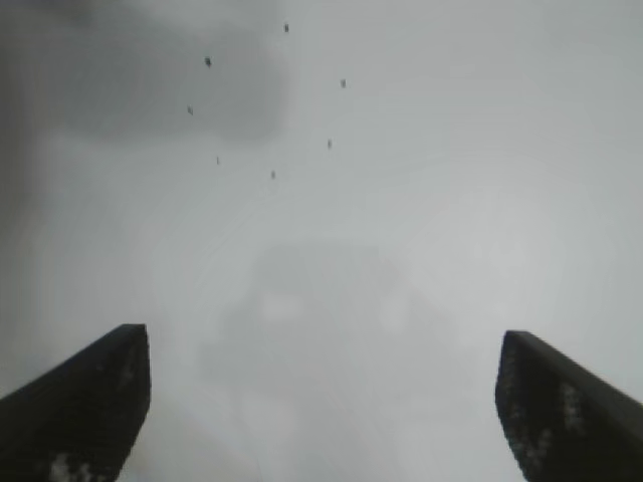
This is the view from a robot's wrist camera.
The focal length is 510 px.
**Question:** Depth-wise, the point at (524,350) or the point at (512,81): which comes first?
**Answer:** point at (524,350)

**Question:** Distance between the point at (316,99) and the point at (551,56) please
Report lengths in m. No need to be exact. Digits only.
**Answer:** 0.13

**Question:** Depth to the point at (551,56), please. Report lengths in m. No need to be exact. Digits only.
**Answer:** 0.29

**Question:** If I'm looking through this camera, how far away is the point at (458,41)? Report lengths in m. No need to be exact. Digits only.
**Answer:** 0.29

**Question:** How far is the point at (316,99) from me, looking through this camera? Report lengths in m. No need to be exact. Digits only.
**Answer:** 0.29

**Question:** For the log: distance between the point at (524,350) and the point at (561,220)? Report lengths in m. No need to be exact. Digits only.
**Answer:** 0.21

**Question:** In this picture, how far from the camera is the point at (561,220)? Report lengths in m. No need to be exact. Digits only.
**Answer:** 0.29

